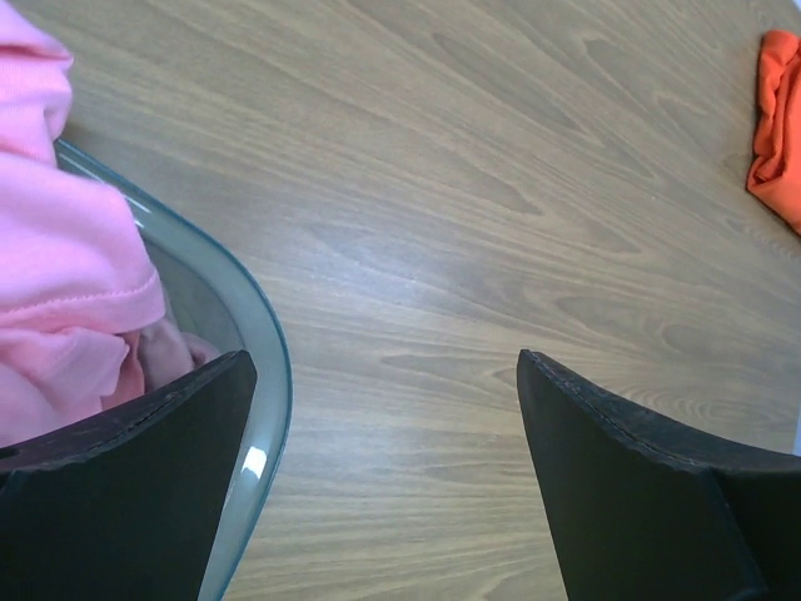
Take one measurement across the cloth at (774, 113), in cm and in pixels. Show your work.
Actual size ~ 20.0 cm
Endpoints: (774, 30), (774, 210)
Size in pixels = 210 - 30 = 180 px
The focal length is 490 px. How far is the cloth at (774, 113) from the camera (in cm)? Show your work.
Distance = focal length * actual size / size in pixels = 490 * 20.0 / 180 = 54.4 cm
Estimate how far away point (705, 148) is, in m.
0.50
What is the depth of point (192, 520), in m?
0.11
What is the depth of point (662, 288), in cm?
47.4
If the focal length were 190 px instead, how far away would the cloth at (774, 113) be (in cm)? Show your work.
Distance = focal length * actual size / size in pixels = 190 * 20.0 / 180 = 21.1 cm
